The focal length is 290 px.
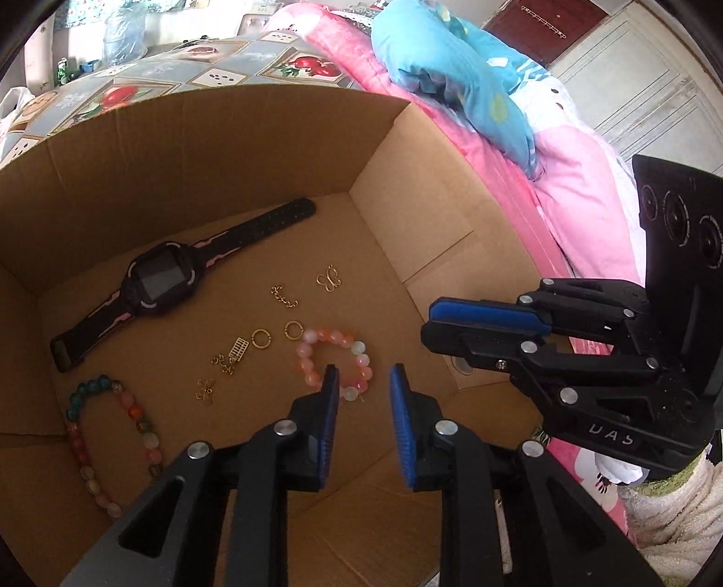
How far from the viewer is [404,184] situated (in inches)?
8.05

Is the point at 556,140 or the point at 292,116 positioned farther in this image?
the point at 556,140

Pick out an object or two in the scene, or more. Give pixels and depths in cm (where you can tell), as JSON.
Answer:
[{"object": "cardboard box", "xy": [249, 133], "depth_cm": 13.7}, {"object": "black watch", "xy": [168, 277], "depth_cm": 14.6}, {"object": "multicoloured bead bracelet", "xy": [108, 434]}]

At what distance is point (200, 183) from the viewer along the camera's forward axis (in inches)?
5.80

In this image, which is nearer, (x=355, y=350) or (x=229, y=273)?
(x=229, y=273)

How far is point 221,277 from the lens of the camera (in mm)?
176

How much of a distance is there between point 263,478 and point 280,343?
5.02 inches

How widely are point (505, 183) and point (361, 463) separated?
1.349ft

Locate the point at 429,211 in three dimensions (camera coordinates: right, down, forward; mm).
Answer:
(49, -60, 196)

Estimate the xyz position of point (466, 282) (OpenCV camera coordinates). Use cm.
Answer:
(7.4, -0.8, 19.2)

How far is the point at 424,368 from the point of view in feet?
0.720

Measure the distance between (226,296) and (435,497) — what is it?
0.171 meters

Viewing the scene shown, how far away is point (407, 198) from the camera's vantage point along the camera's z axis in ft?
0.682

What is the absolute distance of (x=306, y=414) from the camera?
8.6 centimetres

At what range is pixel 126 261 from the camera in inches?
5.73

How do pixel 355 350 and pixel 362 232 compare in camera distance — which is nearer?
pixel 355 350

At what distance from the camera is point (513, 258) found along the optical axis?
0.158 m

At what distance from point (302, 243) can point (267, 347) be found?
0.086m
